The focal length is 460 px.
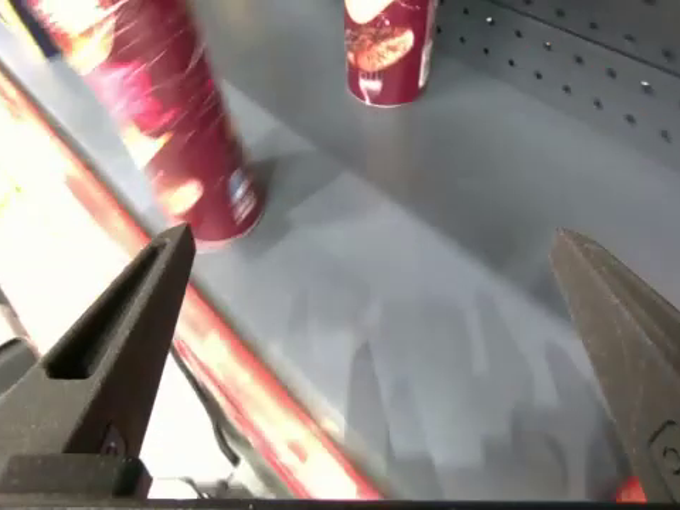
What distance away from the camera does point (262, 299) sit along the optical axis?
29.6 centimetres

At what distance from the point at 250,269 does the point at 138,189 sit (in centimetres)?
12.3

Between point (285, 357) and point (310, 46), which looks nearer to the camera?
point (285, 357)

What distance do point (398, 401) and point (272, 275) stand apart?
0.115 meters

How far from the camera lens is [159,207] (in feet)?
1.125

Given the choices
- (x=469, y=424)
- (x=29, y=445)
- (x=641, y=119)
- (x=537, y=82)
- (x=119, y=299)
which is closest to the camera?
(x=29, y=445)

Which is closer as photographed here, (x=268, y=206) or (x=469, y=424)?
(x=469, y=424)

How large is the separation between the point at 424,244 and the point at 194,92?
0.173 m

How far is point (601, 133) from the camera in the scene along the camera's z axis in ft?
1.204

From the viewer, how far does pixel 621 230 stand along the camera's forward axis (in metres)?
0.309

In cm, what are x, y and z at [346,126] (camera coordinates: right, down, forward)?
(0.5, -10.8, 39.0)

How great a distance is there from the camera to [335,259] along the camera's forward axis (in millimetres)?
311

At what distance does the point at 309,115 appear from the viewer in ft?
1.321

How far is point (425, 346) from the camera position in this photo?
26.9 cm

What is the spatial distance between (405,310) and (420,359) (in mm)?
32

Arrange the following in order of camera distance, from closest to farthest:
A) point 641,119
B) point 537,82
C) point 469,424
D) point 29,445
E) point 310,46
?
point 29,445 → point 469,424 → point 641,119 → point 537,82 → point 310,46

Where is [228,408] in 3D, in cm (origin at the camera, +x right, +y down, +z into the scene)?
(-6.8, 9.3, 27.9)

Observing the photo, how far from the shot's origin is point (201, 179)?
25.2 cm

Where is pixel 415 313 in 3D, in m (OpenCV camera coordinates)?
(0.046, 0.036, 0.282)

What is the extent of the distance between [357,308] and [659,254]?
0.655ft

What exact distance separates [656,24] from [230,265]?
1.078 ft

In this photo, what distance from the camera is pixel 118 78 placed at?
195 mm

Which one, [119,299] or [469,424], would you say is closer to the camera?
[119,299]
